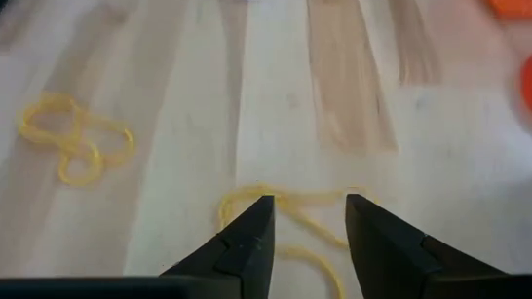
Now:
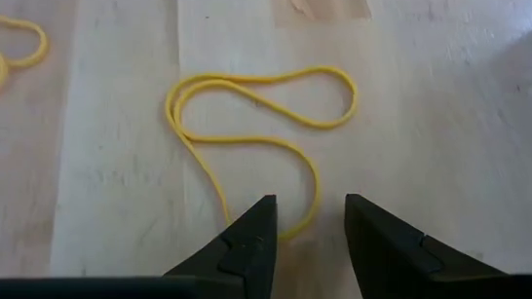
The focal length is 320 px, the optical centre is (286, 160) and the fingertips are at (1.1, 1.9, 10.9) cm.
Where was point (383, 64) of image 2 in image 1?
[405, 192]
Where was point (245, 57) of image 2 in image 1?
[289, 176]
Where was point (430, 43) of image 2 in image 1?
[447, 176]
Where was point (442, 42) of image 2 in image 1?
[459, 176]
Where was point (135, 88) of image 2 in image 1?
[196, 191]
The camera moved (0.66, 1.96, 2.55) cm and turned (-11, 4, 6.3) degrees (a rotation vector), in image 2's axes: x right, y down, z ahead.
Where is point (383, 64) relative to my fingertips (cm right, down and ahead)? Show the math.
Same point in image 1: (405, 192)
Lens distortion: small
With the camera's turn undone = (405, 192) rotated by (11, -4, -6.3) degrees = (380, 119)
Disparity in y = 119 - 64 = 55 px
Pixels from centre = 119 - 160 = -41 px
Depth = (focal length × move down - pixels from centre × move ahead) / disparity = (320 × 1.96 - (-41) × 2.55) / 55 = (627.2 - (-104.55)) / 55 = 731.75 / 55 = 13.3 cm
Right of the camera = (x - centre x) × depth / focal length = (383 - 286) × 13.3 / 320 = 4.0 cm
Down from the camera = (y - centre y) × depth / focal length = (64 - 160) × 13.3 / 320 = -4.0 cm
From the fingertips = (right, down, depth) - fingertips = (4.0, -4.0, 13.3) - (1.1, 1.9, 10.9) = (2.9, -5.9, 2.4) cm
Between the fingers? no
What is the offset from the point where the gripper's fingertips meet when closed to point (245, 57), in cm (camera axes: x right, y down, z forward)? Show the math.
Same point in image 1: (289, 176)
Lens distortion: small
With the camera's turn undone = (289, 176) rotated by (11, -4, -6.3) degrees = (265, 115)
Disparity in y = 115 - 57 = 58 px
Pixels from centre = 115 - 160 = -45 px
Depth = (focal length × move down - pixels from centre × move ahead) / disparity = (320 × 1.96 - (-45) × 2.55) / 58 = (627.2 - (-114.75)) / 58 = 741.95 / 58 = 12.8 cm
Right of the camera = (x - centre x) × depth / focal length = (245 - 286) × 12.8 / 320 = -1.6 cm
Down from the camera = (y - centre y) × depth / focal length = (57 - 160) × 12.8 / 320 = -4.1 cm
From the fingertips = (right, down, depth) - fingertips = (-1.6, -4.1, 12.8) - (1.1, 1.9, 10.9) = (-2.7, -6.0, 1.9) cm
Between the fingers? no
